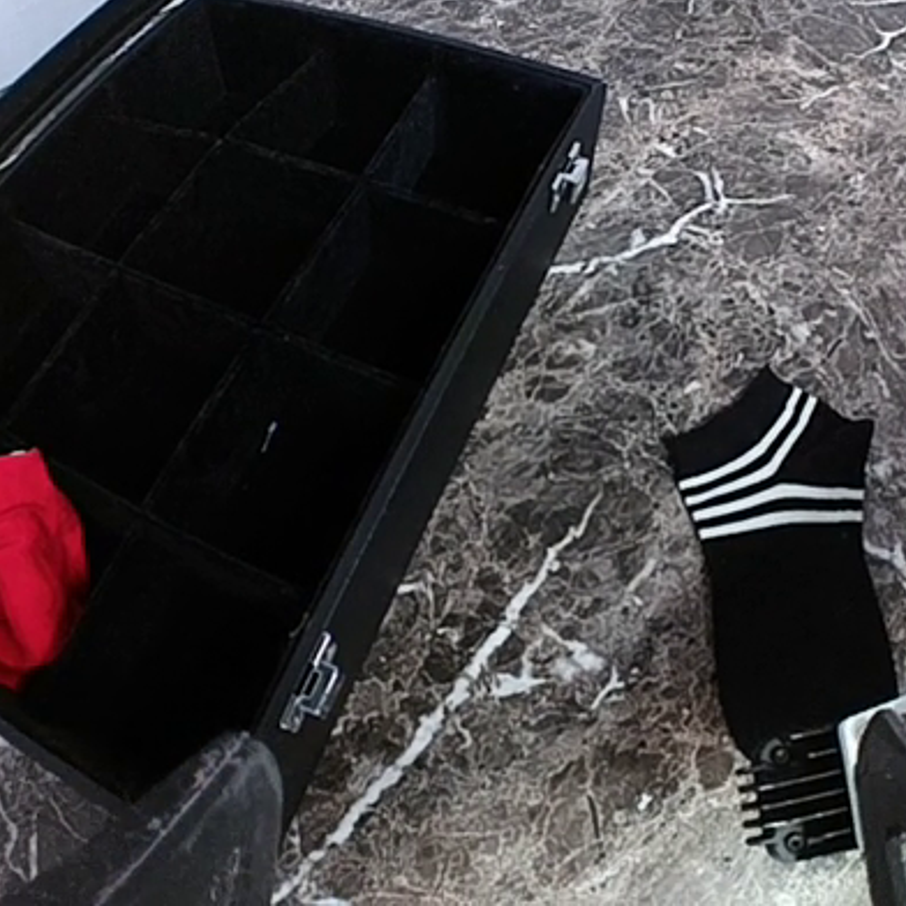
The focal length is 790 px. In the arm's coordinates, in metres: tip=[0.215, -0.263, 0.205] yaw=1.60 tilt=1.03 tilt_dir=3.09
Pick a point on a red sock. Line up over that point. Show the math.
Red sock: at (24, 530)
Going straight down, the gripper lands at: (499, 812)
Gap right in the image ≈ -0.178 m
Gap up in the image ≈ 0.077 m
Image right, in the arm's axes = (cos(yaw), sin(yaw)) = (cos(1.60), sin(1.60)) = (-0.029, 1.000)
Image up, in the arm's axes = (-sin(yaw), cos(yaw)) = (-1.000, -0.029)
Move = gap right × image right + gap up × image up = -0.178 × (-0.029, 1.000) + 0.077 × (-1.000, -0.029) = (-0.072, -0.180) m
Goal = tip + move = (0.215, -0.263) + (-0.072, -0.180) = (0.143, -0.443) m
Length of the move = √((-0.072)² + (-0.180)²) = 0.194 m
Lined up to begin with (within 0.02 m)? 0.194 ≥ 0.02, so no
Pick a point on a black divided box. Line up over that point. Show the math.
Black divided box: at (225, 264)
Going straight down, the gripper lands at: (499, 812)
Gap right in the image ≈ -0.134 m
Gap up in the image ≈ 0.227 m
Image right, in the arm's axes = (cos(yaw), sin(yaw)) = (cos(1.60), sin(1.60)) = (-0.029, 1.000)
Image up, in the arm's axes = (-sin(yaw), cos(yaw)) = (-1.000, -0.029)
Move = gap right × image right + gap up × image up = -0.134 × (-0.029, 1.000) + 0.227 × (-1.000, -0.029) = (-0.223, -0.141) m
Goal = tip + move = (0.215, -0.263) + (-0.223, -0.141) = (-0.008, -0.404) m
Length of the move = √((-0.223)² + (-0.141)²) = 0.264 m
Lined up to begin with (within 0.02 m)? 0.264 ≥ 0.02, so no
